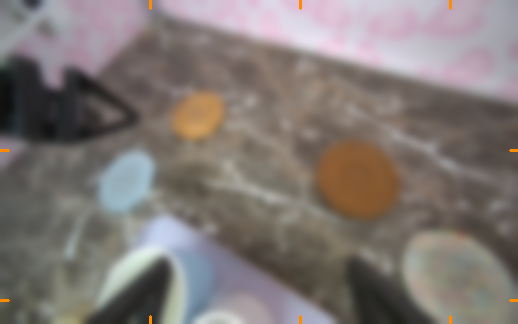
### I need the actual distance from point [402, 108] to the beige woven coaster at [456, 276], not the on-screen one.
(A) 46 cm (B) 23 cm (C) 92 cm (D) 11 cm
B

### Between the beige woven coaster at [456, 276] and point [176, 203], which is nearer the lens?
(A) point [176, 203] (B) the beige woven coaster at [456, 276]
B

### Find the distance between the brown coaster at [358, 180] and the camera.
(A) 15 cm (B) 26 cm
B

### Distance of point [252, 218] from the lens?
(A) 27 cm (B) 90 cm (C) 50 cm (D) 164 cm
A

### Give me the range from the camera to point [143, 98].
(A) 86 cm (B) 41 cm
B

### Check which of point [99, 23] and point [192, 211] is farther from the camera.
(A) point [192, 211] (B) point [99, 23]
B

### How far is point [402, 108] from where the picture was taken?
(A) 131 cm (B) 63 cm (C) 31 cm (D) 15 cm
C

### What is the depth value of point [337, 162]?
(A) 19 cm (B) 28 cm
B

